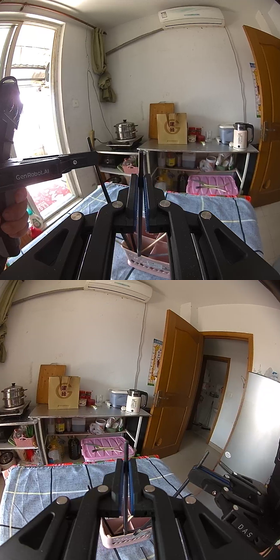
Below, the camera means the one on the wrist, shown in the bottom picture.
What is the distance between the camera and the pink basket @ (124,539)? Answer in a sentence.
The camera is 0.23 meters from the pink basket @ (124,539).
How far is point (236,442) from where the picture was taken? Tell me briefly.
Maybe 0.82 meters.
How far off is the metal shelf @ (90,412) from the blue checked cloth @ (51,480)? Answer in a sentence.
That's roughly 0.83 meters.
